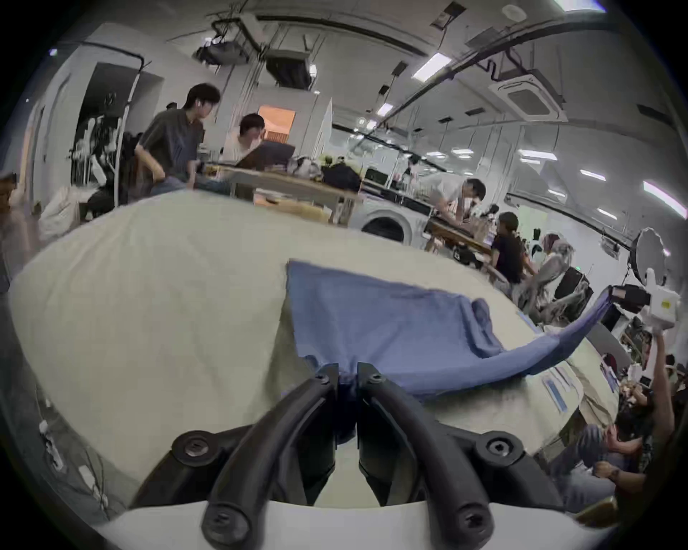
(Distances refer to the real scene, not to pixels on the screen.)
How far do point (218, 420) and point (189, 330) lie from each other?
0.145m

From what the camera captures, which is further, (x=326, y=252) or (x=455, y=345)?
(x=326, y=252)

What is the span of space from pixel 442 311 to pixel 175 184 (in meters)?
1.533

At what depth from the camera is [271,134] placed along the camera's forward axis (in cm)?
471.7

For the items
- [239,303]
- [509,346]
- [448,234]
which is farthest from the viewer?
[448,234]

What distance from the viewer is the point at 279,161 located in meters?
1.241

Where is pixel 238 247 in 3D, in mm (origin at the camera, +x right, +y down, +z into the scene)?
(-286, -76, 505)

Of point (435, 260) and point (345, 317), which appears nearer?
point (345, 317)

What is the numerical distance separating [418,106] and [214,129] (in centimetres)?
740.1

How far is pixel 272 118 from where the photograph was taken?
4467 mm

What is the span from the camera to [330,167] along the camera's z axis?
1244 mm

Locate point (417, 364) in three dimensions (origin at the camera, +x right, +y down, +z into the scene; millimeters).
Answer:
(119, 143, 296)

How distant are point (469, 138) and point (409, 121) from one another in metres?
2.508

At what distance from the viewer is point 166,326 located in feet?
0.740

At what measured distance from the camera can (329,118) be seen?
5419mm

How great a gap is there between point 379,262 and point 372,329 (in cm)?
42.0

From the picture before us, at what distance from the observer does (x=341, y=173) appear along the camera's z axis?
1205 mm

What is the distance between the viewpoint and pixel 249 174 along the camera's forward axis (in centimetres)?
100.1

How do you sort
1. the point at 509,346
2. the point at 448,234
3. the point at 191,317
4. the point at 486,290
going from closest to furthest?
1. the point at 191,317
2. the point at 509,346
3. the point at 486,290
4. the point at 448,234

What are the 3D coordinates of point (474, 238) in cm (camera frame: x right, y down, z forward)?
(115.7, -33.0, 156.5)

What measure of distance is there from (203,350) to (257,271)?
0.238m

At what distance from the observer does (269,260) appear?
0.503 m
